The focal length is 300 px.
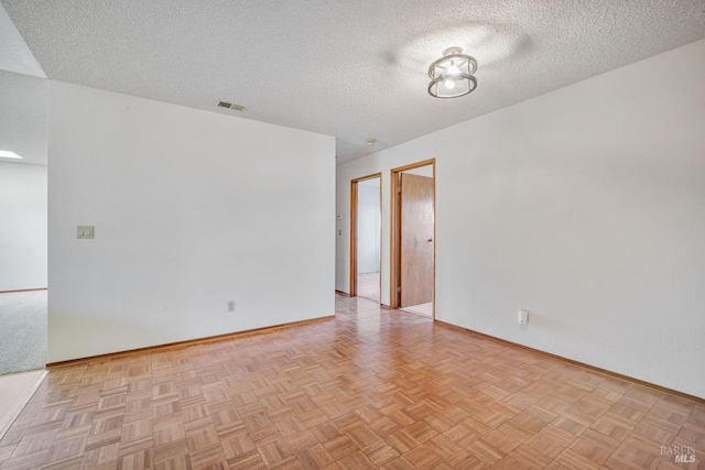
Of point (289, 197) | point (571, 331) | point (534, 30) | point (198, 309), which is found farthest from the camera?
point (289, 197)

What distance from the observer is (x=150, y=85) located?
8.46ft

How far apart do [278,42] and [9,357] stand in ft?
11.6

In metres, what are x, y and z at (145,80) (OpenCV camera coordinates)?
(-1.74, -1.30, 2.51)

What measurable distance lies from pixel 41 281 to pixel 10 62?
17.8 feet

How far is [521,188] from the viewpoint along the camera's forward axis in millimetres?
2926

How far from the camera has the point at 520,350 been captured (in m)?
2.87

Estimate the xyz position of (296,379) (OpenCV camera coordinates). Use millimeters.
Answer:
(-433, 1123, 2312)

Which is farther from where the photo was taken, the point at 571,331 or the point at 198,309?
the point at 198,309

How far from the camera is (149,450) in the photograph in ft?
5.05

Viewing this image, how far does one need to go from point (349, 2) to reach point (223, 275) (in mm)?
2702

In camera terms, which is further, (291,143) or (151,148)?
(291,143)

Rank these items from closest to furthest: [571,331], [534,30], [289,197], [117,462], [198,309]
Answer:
[117,462] < [534,30] < [571,331] < [198,309] < [289,197]

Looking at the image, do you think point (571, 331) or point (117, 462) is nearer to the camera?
point (117, 462)

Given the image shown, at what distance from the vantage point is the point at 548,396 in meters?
2.07

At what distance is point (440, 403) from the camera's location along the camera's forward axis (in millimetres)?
1977

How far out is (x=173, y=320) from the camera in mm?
2951

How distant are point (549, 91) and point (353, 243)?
345cm

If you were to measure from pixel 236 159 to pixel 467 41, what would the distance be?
248cm

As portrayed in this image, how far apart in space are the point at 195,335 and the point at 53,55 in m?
2.56

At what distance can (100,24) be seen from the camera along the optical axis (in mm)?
1844

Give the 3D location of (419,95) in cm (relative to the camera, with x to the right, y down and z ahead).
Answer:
(62, -130, 275)

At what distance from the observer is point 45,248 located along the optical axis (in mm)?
5906
